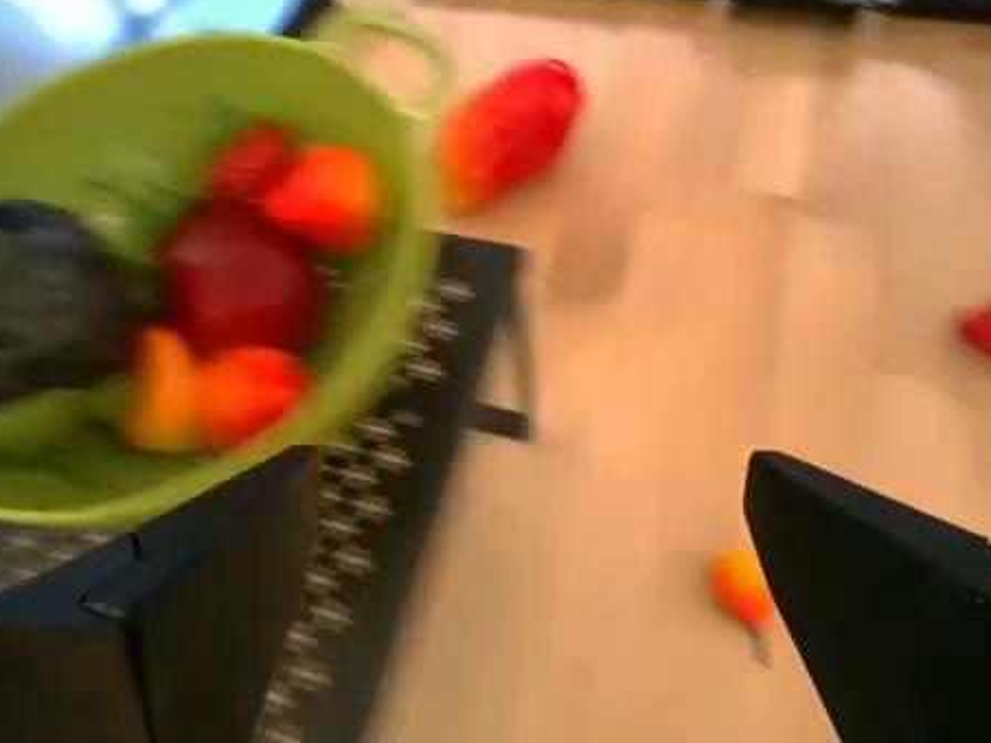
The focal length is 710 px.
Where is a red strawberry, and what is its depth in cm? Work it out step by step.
Location: (255, 158)
Edge pixels: (211, 197), (285, 133)
Apparent size = sqrt((285 - 211)^2 + (197 - 133)^2) = 98 px
Actual size: about 3.0 cm
Depth = focal length * actual size / apparent size = 710 * 3.0 / 98 = 21.7 cm
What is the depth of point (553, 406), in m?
0.389
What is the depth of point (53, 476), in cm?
17.9
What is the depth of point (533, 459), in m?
0.375
